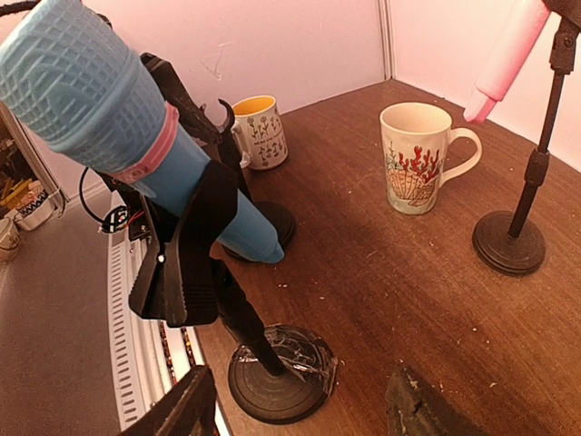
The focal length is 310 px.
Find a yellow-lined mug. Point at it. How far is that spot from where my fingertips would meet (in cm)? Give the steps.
Where the fingertips would meet: pixel (300, 380), depth ~ 9.2 cm
Yellow-lined mug: pixel (257, 129), depth ~ 51.3 cm
Ahead = object depth - fingertip depth = 51.3 - 9.2 = 42.1 cm
Right of the fingertips ~ -6.7 cm
Down from the fingertips ~ -20.3 cm
Distance = sqrt(ahead**2 + right**2 + down**2) = sqrt(42.1**2 + (-6.7)**2 + (-20.3)**2) = 47.2 cm
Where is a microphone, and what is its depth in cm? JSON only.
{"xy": [527, 18], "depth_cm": 16.4}
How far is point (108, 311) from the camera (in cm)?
38.4
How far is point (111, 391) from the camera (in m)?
0.291
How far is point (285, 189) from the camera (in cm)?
52.3
